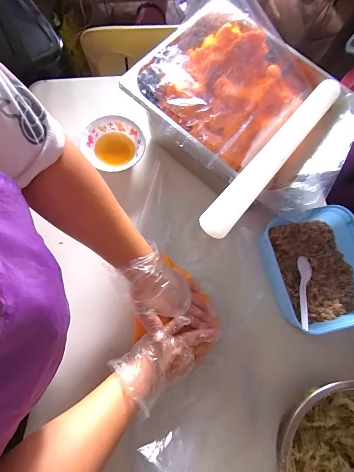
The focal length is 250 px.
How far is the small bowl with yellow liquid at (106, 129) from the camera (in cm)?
50.6
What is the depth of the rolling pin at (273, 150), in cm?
37.5
